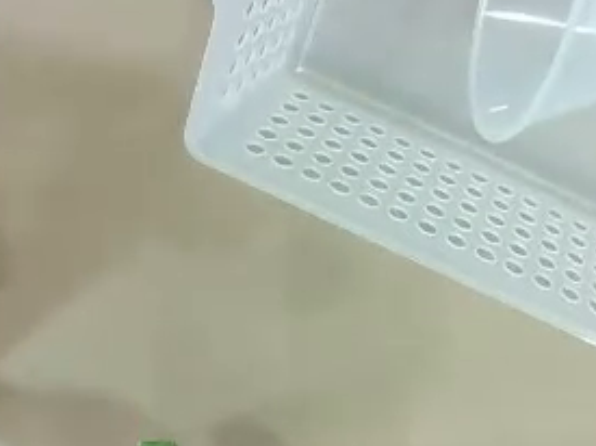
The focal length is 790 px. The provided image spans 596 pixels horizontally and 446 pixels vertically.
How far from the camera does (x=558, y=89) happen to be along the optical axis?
307mm

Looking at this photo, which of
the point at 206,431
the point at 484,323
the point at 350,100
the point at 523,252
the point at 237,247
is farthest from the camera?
the point at 206,431

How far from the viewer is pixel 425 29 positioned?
31.5 cm

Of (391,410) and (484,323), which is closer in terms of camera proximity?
(484,323)

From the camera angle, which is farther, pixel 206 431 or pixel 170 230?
pixel 206 431

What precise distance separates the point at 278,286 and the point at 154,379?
126 mm

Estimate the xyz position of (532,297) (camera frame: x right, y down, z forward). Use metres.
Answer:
(0.084, 0.027, 0.273)

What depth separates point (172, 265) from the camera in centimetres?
42.8

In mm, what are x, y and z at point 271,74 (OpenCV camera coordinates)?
(-11, -62, 325)

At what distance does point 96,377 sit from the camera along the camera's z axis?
503 mm

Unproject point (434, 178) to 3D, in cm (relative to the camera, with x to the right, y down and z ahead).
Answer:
(5.5, -1.8, 31.4)

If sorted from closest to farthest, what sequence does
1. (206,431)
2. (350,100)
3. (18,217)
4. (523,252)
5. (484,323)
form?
(523,252)
(350,100)
(484,323)
(18,217)
(206,431)

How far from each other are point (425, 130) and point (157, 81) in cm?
13.3

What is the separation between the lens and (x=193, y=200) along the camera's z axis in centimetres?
40.0

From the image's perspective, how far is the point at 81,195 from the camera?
0.427 meters

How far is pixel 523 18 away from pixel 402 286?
0.148m

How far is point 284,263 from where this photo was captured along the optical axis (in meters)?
0.402

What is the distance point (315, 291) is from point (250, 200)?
0.058 metres

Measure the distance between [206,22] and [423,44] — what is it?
0.100 metres

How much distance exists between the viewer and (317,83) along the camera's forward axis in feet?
1.123

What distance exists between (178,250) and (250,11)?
0.590 ft

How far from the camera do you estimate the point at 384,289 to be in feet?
1.269
